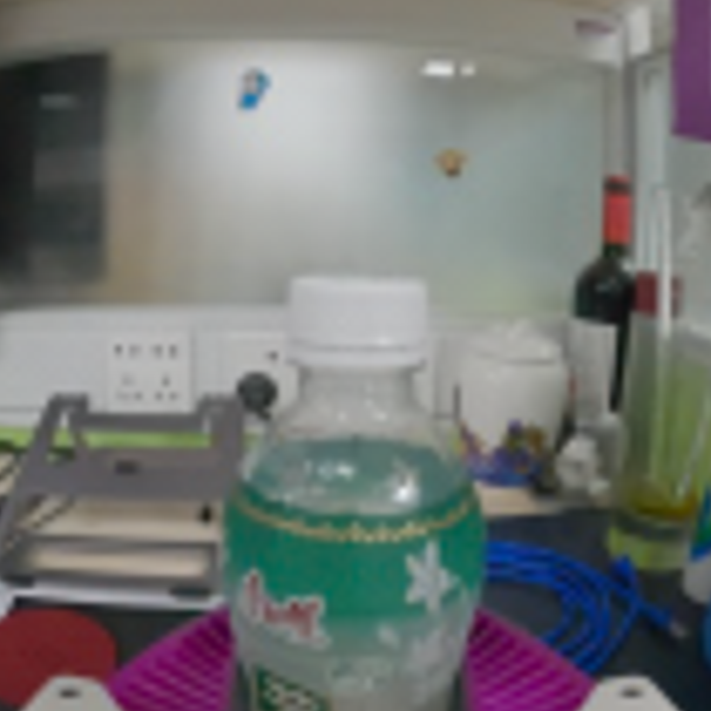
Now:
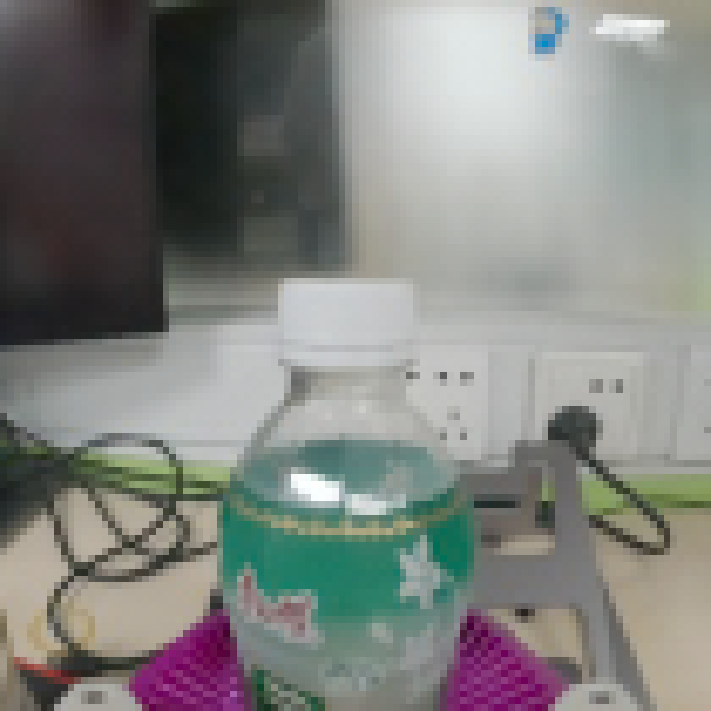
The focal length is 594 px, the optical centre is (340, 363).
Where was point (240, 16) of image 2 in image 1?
[40, 78]
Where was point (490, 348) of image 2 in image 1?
[192, 329]
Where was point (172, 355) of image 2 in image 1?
out of view
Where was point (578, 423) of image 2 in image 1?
[254, 384]
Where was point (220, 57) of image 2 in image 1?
[19, 111]
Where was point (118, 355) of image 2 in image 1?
out of view
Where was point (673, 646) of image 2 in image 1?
hidden
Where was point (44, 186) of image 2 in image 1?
out of view
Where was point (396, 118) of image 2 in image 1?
[135, 160]
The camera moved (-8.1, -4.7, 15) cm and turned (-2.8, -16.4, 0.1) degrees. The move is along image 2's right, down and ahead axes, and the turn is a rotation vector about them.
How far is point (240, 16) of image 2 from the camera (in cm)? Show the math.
In image 1: (40, 78)
Lens distortion: too large to triangulate
Estimated depth ≈ 38.1 cm
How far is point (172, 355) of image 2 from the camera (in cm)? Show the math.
In image 1: out of view, so can't triangulate
Estimated depth ≈ 44.3 cm
